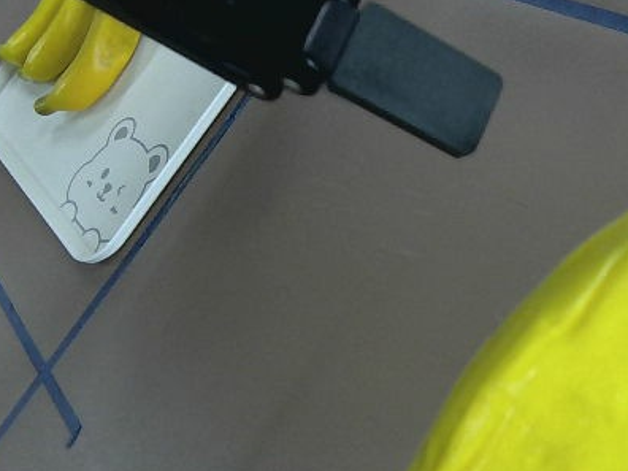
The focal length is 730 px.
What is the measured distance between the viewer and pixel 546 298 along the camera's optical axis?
0.430 feet

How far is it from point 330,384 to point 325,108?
0.634 ft

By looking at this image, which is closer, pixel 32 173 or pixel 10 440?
pixel 10 440

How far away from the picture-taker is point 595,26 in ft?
1.28

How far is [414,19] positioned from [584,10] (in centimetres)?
12.0

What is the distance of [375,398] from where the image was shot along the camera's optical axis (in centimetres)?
38.3

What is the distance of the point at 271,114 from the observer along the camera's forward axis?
0.53m

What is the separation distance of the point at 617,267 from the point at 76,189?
0.58 metres

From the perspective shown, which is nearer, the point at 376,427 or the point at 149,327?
the point at 376,427

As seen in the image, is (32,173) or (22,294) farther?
(32,173)

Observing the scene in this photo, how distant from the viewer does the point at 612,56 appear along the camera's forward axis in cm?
37.6

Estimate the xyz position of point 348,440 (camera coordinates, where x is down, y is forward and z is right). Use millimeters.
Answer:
(106, 384, 18)

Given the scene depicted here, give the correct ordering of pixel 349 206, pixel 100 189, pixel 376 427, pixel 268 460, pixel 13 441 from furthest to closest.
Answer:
pixel 100 189
pixel 13 441
pixel 349 206
pixel 268 460
pixel 376 427

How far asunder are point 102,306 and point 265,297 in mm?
161

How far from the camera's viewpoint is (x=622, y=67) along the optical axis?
14.53 inches

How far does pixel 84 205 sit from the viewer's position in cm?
63.0

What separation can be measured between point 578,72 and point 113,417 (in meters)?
0.36

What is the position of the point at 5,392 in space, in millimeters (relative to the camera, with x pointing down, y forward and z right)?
(120, 593, -235)

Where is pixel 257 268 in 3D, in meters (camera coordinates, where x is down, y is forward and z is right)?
(0.021, 0.477, -0.036)

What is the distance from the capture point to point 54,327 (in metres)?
0.59

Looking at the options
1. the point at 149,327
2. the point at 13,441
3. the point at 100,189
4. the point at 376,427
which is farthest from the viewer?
the point at 100,189

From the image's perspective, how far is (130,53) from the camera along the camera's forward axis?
681mm

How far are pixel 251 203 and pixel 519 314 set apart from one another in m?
0.38
